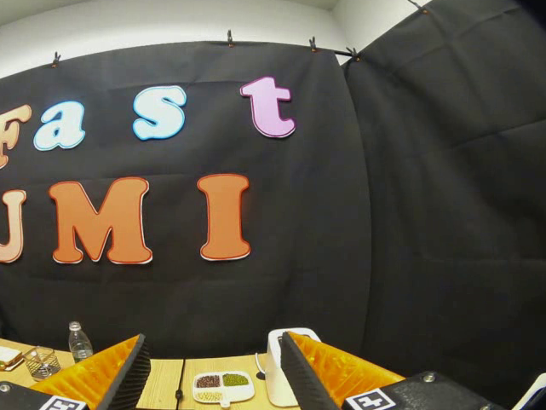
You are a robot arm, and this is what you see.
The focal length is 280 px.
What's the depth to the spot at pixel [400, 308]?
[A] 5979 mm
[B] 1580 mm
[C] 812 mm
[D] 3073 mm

[C] 812 mm

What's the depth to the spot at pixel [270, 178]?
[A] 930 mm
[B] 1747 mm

[A] 930 mm

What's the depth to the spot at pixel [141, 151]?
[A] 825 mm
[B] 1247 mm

[A] 825 mm

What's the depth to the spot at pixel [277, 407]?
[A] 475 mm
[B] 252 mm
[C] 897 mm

[A] 475 mm

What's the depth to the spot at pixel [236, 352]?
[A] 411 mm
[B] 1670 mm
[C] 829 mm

[C] 829 mm

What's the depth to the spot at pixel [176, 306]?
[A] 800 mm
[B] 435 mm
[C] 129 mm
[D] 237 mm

[A] 800 mm

